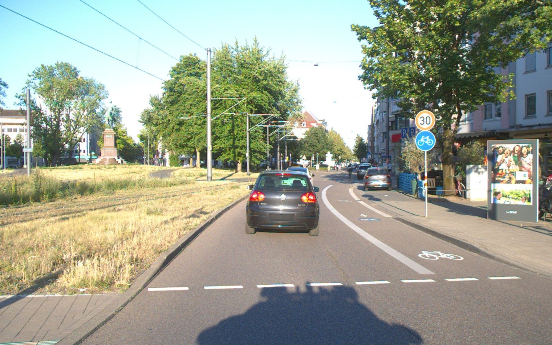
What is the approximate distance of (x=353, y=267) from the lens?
318 inches

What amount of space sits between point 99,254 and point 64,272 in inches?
36.5

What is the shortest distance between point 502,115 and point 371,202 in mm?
17678

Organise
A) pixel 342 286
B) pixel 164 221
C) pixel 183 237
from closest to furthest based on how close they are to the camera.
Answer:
pixel 342 286
pixel 183 237
pixel 164 221

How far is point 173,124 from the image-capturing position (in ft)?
236

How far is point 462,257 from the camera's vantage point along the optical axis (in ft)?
29.6

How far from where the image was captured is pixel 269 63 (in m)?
64.2

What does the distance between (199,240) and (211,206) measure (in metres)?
7.46

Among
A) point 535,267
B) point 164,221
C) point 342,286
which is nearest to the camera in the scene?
point 342,286

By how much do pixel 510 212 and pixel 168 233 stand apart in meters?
10.3

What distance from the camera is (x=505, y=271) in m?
7.87

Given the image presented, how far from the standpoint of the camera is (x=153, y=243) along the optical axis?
896 cm

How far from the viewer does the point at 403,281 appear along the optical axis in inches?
282

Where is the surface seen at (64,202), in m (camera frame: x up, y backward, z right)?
(-1.16, -20.36, -8.59)

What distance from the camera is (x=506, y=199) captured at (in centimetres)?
1495

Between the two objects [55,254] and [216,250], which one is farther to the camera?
[216,250]

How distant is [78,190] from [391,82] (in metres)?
15.3

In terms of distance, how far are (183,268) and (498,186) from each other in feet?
36.5

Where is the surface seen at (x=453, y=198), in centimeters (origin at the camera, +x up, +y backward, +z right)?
(-117, -2354, 843)

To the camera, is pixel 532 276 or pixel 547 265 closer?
pixel 532 276

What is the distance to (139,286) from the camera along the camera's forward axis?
21.3 ft

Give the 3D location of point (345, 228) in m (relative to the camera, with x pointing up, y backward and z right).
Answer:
(-1.43, -13.41, 1.86)

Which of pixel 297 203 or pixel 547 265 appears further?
pixel 297 203
